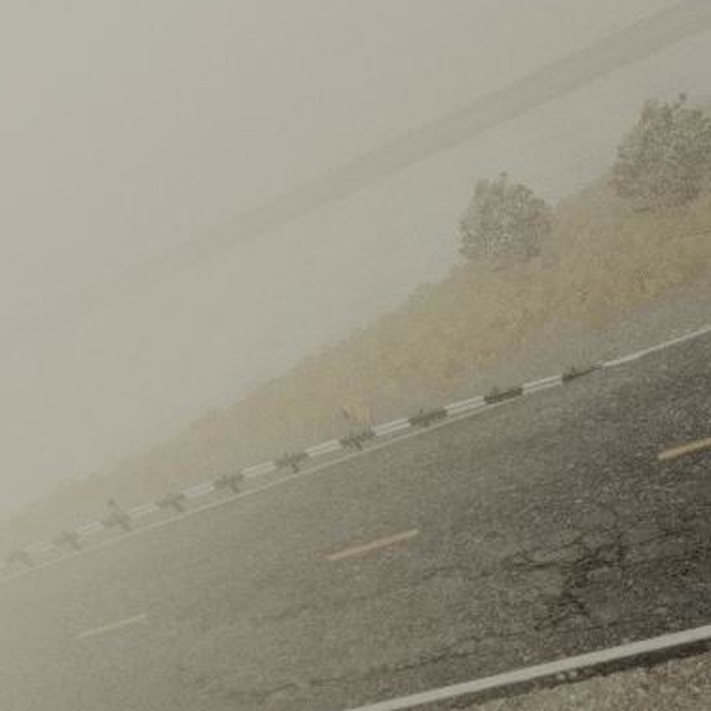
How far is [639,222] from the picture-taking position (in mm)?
19325

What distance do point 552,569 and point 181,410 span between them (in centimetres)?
1939

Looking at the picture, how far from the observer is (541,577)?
10.5 metres

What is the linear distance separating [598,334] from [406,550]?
7948 mm

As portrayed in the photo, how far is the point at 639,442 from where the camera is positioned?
11854mm

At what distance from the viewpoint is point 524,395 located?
49.6ft

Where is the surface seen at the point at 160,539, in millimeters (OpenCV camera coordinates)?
(-5592, 5387, 17769)

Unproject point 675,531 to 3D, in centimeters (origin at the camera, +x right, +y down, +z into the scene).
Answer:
(559, 307, 989)

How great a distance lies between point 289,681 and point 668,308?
12.8 metres

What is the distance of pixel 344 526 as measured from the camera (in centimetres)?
1423

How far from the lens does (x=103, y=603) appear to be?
1642 centimetres

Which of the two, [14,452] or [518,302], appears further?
[14,452]

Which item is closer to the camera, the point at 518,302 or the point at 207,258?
the point at 518,302

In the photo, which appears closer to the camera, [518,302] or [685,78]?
[518,302]

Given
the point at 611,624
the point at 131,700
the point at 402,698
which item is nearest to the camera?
the point at 611,624

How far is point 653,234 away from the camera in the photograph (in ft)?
62.7

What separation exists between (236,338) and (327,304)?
5291mm

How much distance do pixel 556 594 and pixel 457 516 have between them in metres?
2.98

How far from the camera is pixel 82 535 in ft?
62.1

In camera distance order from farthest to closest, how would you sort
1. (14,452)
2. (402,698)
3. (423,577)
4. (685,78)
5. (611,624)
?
(14,452), (685,78), (423,577), (402,698), (611,624)
